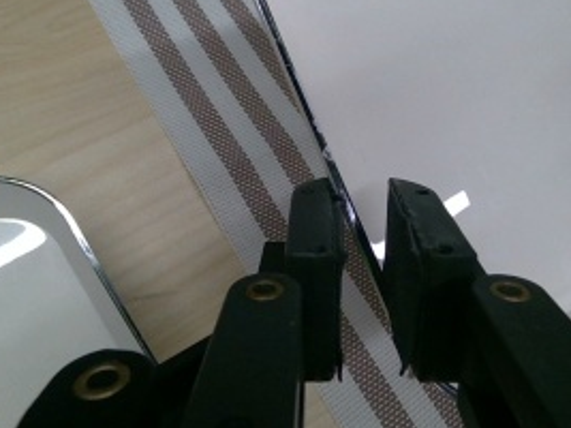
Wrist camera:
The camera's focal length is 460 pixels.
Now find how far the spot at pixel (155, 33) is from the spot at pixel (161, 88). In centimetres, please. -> 3.3
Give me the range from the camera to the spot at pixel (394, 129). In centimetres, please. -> 12.2
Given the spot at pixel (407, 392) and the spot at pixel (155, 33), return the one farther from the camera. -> spot at pixel (155, 33)
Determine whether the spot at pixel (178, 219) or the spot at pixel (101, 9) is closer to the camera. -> spot at pixel (178, 219)
